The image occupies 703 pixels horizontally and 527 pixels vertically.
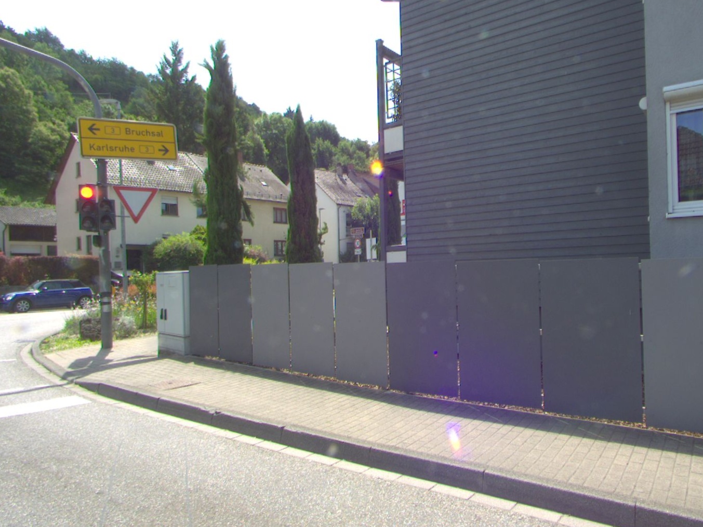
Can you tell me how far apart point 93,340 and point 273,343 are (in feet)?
21.0

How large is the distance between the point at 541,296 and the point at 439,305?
1150mm

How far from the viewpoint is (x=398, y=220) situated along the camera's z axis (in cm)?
1515

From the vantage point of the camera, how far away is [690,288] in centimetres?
396

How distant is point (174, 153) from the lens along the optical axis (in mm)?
11272

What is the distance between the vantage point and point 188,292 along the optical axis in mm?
8989

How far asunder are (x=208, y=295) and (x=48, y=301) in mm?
19998

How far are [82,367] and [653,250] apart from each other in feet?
27.8

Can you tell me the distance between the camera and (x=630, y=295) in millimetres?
4252

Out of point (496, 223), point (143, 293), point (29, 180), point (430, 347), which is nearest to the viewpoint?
point (430, 347)

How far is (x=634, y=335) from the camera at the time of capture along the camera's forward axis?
4215 millimetres

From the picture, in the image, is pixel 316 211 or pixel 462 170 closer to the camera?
pixel 462 170

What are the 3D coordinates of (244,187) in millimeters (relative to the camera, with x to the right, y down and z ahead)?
(-2102, -1453, 10486)

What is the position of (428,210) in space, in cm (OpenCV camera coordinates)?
(142, -94, 925)

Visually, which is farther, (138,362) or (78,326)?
(78,326)

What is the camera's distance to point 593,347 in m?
4.43

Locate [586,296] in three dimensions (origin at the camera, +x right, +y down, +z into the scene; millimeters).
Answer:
(2165, 287, 4487)

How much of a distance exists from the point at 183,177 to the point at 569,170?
3775 cm

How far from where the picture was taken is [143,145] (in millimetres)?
11013

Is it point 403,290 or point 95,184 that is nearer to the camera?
point 403,290

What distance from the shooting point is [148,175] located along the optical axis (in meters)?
39.0

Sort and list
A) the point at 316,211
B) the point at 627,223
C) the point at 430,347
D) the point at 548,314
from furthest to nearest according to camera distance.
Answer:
the point at 316,211 → the point at 627,223 → the point at 430,347 → the point at 548,314

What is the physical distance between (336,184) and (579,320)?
173 feet
